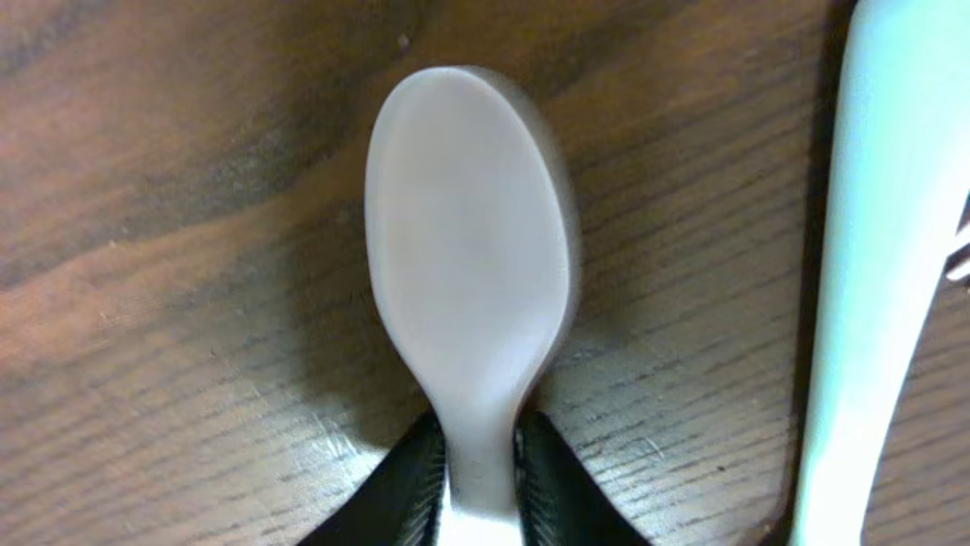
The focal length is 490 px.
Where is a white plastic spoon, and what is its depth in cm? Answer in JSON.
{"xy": [470, 217], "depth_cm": 8.3}
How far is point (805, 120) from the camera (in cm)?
8.1
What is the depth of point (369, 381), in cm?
9.6
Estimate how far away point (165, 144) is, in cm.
8.5
